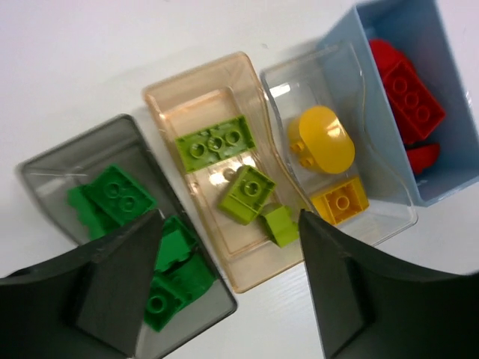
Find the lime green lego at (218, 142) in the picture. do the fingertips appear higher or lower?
In the picture, the fingertips appear lower than the lime green lego at (218, 142).
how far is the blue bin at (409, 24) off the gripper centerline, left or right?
My estimate is 15.7 cm right.
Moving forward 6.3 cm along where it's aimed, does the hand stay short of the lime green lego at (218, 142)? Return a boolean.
True
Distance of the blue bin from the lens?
The depth is 25.7 cm.
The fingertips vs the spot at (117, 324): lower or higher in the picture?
In the picture, the fingertips appear higher than the spot at (117, 324).
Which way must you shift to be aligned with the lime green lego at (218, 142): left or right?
Left, no doubt.
